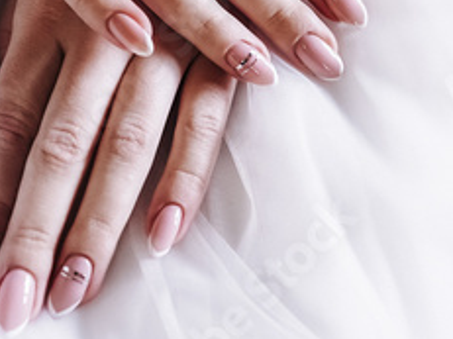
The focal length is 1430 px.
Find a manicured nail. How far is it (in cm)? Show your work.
Pixel: (14, 302)
Edge pixels: (6, 336), (22, 271)
Span in the image = sqrt((22 - 6)**2 + (336 - 271)**2) = 67 px
Real span ~ 1.5 cm
Distance from the camera = focal length * real span / span in the image = 1430 * 1.5 / 67 = 32.0 cm
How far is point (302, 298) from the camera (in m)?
0.308
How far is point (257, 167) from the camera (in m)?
0.330
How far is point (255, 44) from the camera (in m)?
0.351
